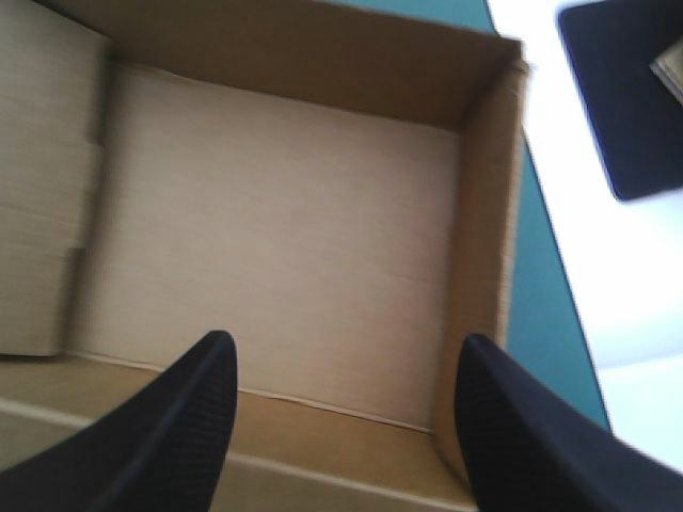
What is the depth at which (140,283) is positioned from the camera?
31.9cm

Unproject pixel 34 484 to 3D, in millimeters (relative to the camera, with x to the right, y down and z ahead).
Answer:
(-36, 30, 63)

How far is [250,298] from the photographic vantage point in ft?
1.045

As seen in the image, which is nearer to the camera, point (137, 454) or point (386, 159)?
point (137, 454)

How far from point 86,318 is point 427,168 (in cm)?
22.5

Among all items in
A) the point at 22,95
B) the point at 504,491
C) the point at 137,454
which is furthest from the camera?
the point at 22,95

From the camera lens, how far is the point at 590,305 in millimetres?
342

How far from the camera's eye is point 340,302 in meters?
0.319

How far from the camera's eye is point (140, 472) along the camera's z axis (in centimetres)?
6.8

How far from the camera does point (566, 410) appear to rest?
88 mm

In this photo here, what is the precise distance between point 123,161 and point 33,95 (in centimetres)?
6.0

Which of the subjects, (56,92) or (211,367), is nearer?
(211,367)

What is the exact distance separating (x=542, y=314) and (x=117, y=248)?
0.263 metres

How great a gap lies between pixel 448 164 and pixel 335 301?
111mm

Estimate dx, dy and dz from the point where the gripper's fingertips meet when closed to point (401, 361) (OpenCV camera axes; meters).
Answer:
(0.035, 0.045, 0.192)

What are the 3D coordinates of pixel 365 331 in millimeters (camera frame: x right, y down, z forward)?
(15, 60, 317)

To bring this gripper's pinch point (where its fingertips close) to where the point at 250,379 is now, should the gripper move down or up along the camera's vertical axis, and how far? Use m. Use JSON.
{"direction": "down", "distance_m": 0.055}

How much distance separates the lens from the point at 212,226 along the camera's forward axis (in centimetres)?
32.4

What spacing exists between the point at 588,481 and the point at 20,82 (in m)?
0.341

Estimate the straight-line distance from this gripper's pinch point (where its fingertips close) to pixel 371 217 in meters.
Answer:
0.208

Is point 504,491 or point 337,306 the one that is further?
point 337,306

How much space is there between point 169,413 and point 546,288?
290mm

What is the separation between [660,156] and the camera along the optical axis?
0.356m

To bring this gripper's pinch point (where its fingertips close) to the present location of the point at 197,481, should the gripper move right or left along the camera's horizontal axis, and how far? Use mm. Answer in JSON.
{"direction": "left", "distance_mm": 27}

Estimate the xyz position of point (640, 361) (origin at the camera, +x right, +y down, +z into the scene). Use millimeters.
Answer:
(190, 82, 337)

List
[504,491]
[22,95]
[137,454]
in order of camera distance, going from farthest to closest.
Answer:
1. [22,95]
2. [504,491]
3. [137,454]

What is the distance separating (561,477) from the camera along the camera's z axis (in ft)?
0.228
